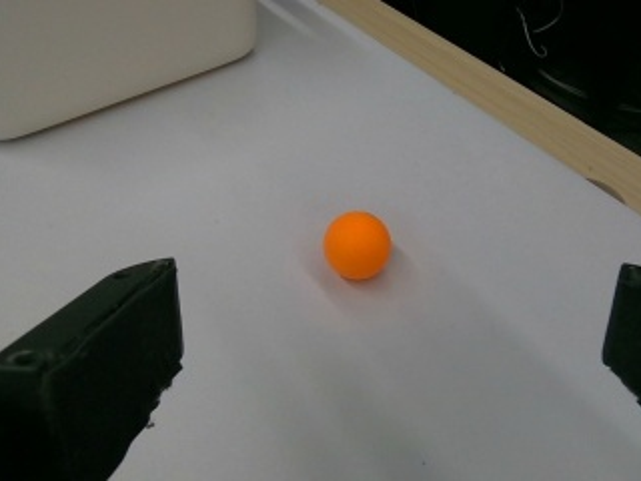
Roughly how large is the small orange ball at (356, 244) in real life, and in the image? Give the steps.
Physical size: about 3.9 cm
Opposite edges: (356, 211), (356, 279)
Size in pixels = 279 - 211 = 68 px
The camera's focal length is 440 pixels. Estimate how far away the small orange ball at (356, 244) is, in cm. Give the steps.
Depth = focal length * physical size / size in pixels = 440 * 3.9 / 68 = 25.2 cm
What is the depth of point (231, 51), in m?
0.38
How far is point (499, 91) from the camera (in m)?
0.44
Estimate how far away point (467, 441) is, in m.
0.21
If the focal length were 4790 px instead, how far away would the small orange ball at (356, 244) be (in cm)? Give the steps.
Depth = focal length * physical size / size in pixels = 4790 * 3.9 / 68 = 274.7 cm
